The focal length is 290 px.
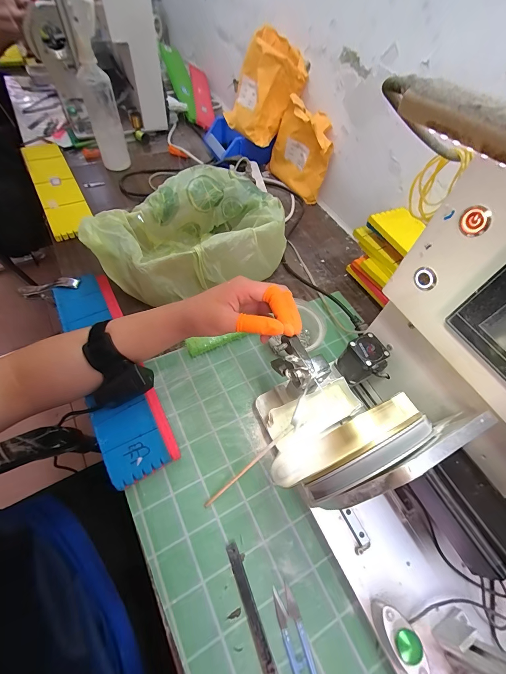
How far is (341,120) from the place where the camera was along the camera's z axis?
60.5 centimetres

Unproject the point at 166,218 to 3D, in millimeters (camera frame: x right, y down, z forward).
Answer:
(-158, -217, 525)

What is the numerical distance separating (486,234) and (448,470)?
0.22 metres

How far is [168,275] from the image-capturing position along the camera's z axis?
0.46 meters

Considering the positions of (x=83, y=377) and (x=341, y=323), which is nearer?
(x=83, y=377)

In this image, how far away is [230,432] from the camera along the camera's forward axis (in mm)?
406

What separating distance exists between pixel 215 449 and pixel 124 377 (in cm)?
15.4

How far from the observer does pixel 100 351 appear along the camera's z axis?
1.147 feet

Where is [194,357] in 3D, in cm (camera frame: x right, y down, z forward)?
(-9.5, 3.4, 46.5)

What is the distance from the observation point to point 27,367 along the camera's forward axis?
34.2cm

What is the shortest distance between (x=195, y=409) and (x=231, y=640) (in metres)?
0.25

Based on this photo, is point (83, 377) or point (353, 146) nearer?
point (83, 377)

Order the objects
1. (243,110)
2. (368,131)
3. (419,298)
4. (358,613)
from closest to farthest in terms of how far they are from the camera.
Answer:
(419,298)
(358,613)
(368,131)
(243,110)

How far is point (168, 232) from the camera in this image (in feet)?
1.81

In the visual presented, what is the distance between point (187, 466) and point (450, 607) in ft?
1.07

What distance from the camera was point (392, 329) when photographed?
36.9 centimetres

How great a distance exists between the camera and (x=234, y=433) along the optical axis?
40.6cm

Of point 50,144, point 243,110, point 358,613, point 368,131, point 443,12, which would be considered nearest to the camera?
point 358,613

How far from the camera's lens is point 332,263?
24.44 inches

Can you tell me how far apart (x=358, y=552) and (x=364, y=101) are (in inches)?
28.91

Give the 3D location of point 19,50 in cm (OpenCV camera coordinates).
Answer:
(-92.3, -113.3, 113.4)

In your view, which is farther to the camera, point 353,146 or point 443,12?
point 353,146

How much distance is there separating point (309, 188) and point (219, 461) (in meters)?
0.67
